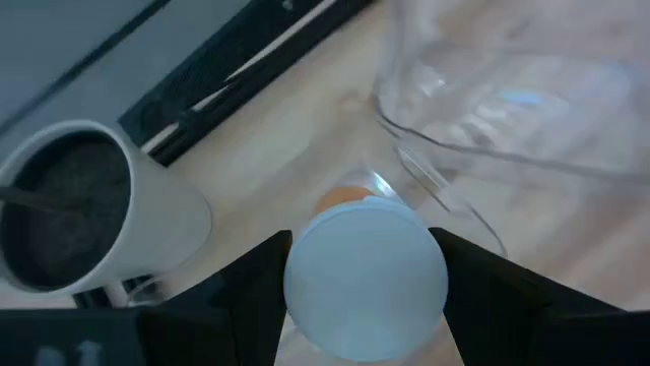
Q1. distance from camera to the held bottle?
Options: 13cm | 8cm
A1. 8cm

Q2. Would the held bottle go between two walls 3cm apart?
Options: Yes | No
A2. No

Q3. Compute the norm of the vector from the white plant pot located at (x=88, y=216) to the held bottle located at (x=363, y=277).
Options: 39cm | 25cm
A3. 25cm

